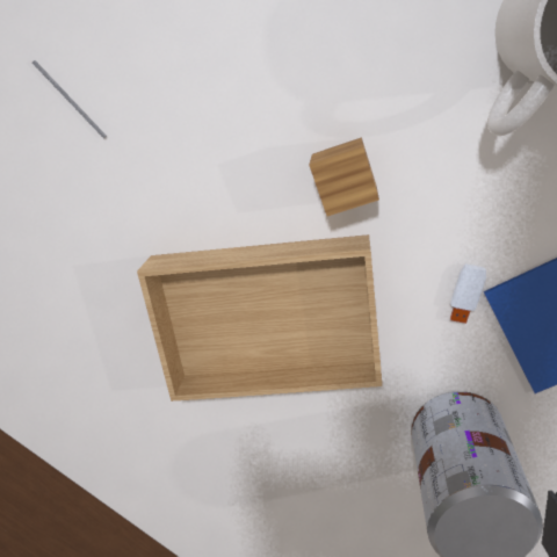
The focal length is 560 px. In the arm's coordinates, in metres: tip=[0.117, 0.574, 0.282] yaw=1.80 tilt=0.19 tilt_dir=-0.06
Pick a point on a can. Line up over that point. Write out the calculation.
Can: at (472, 480)
Going straight down, the gripper lands at: (318, 172)
Error right in the image ≈ 0.105 m
Error up in the image ≈ -0.180 m
Image right, in the arm's axes = (cos(yaw), sin(yaw)) = (cos(1.80), sin(1.80)) = (-0.227, 0.974)
Image up, in the arm's axes = (-sin(yaw), cos(yaw)) = (-0.974, -0.227)
Move = error right × image right + error up × image up = 0.105 × (-0.227, 0.974) + (-0.180) × (-0.974, -0.227) = (0.151, 0.143) m
Goal = tip + move = (0.117, 0.574) + (0.151, 0.143) = (0.268, 0.717) m
Distance to move = √(0.151² + 0.143²) = 0.208 m
Lined up before the move (within 0.02 m)? 0.208 ≥ 0.02, so no
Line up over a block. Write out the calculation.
Block: at (344, 176)
Going straight down, the gripper lands at: (318, 172)
Error right in the image ≈ 0.016 m
Error up in the image ≈ -0.003 m
Image right, in the arm's axes = (cos(yaw), sin(yaw)) = (cos(1.80), sin(1.80)) = (-0.227, 0.974)
Image up, in the arm's axes = (-sin(yaw), cos(yaw)) = (-0.974, -0.227)
Move = error right × image right + error up × image up = 0.016 × (-0.227, 0.974) + (-0.003) × (-0.974, -0.227) = (-0.001, 0.016) m
Goal = tip + move = (0.117, 0.574) + (-0.001, 0.016) = (0.116, 0.590) m
Distance to move = √((-0.001)² + 0.016²) = 0.016 m
Lined up before the move (within 0.02 m)? 0.016 < 0.02, so yes
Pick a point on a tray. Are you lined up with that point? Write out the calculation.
Tray: at (265, 318)
Going straight down, the gripper lands at: (318, 172)
Error right in the image ≈ -0.040 m
Error up in the image ≈ -0.121 m
Image right, in the arm's axes = (cos(yaw), sin(yaw)) = (cos(1.80), sin(1.80)) = (-0.227, 0.974)
Image up, in the arm's axes = (-sin(yaw), cos(yaw)) = (-0.974, -0.227)
Move = error right × image right + error up × image up = -0.040 × (-0.227, 0.974) + (-0.121) × (-0.974, -0.227) = (0.127, -0.011) m
Goal = tip + move = (0.117, 0.574) + (0.127, -0.011) = (0.244, 0.563) m
Distance to move = √(0.127² + (-0.011)²) = 0.127 m
Lined up (within 0.02 m)? 0.127 ≥ 0.02, so no
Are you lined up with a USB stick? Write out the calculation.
USB stick: at (467, 291)
Going straight down, the gripper lands at: (318, 172)
Error right in the image ≈ 0.108 m
Error up in the image ≈ -0.090 m
Image right, in the arm's axes = (cos(yaw), sin(yaw)) = (cos(1.80), sin(1.80)) = (-0.227, 0.974)
Image up, in the arm's axes = (-sin(yaw), cos(yaw)) = (-0.974, -0.227)
Move = error right × image right + error up × image up = 0.108 × (-0.227, 0.974) + (-0.090) × (-0.974, -0.227) = (0.063, 0.126) m
Goal = tip + move = (0.117, 0.574) + (0.063, 0.126) = (0.180, 0.700) m
Distance to move = √(0.063² + 0.126²) = 0.141 m
Lined up (within 0.02 m)? 0.141 ≥ 0.02, so no
